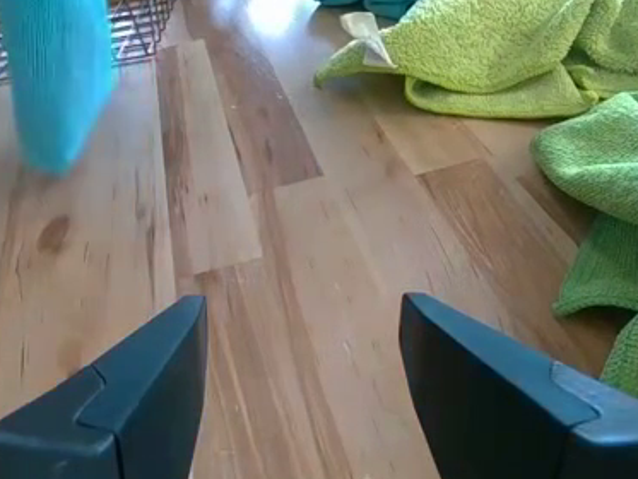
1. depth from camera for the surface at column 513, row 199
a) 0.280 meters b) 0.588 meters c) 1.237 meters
a) 0.280 meters
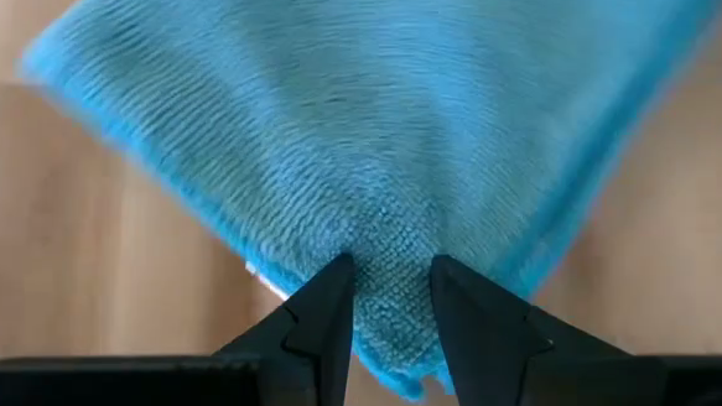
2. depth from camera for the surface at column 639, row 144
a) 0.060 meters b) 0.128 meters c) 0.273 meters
b) 0.128 meters
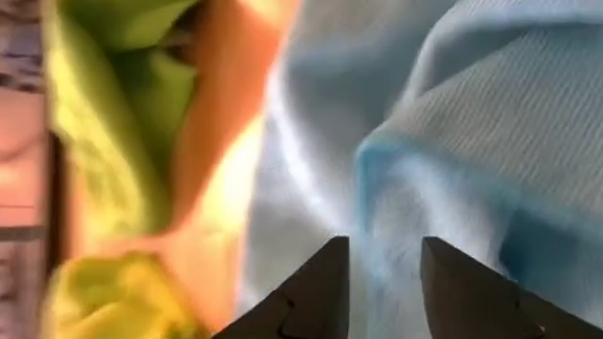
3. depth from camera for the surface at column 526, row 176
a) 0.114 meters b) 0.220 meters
a) 0.114 meters
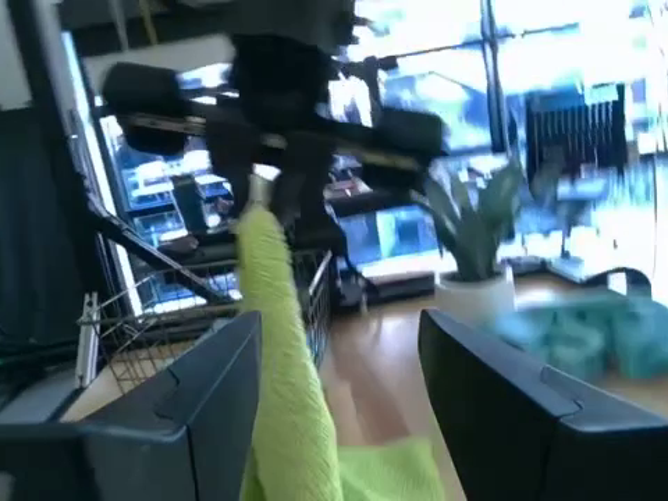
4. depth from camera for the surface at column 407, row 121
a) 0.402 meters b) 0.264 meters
b) 0.264 meters
